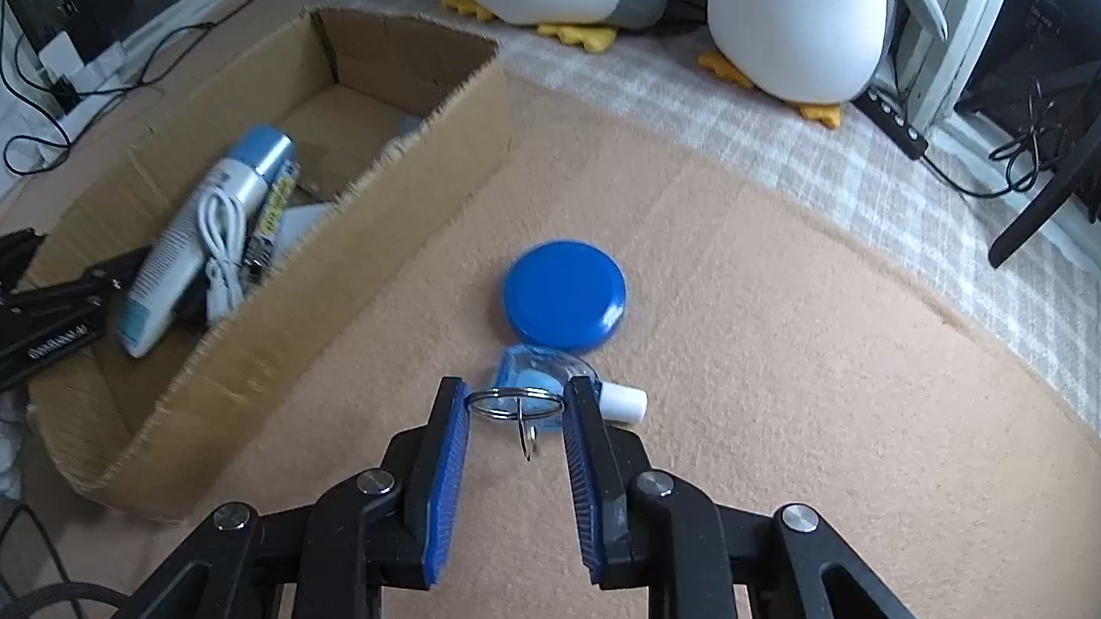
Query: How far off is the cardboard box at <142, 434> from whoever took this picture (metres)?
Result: around 0.113 metres
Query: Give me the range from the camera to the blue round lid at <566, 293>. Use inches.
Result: around 7.5 inches
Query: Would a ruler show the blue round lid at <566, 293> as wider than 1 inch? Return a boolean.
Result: true
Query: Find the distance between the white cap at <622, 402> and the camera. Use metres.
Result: around 0.167 metres
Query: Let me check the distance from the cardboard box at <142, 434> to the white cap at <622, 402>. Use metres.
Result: around 0.167 metres
